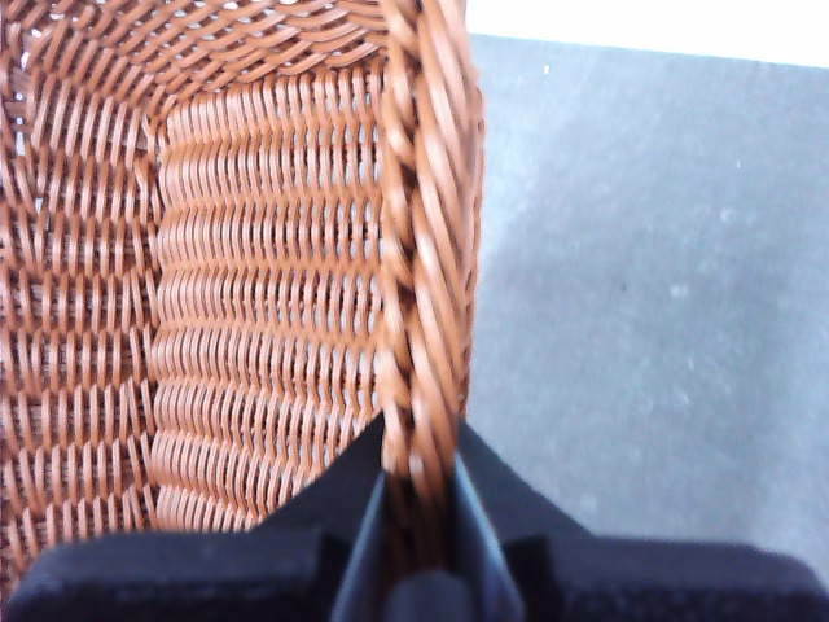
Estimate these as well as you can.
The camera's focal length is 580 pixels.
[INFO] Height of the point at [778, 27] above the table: 0.034 m
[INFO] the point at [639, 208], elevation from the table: 0.000 m
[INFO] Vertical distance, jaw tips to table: 0.292 m
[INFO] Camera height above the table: 0.418 m
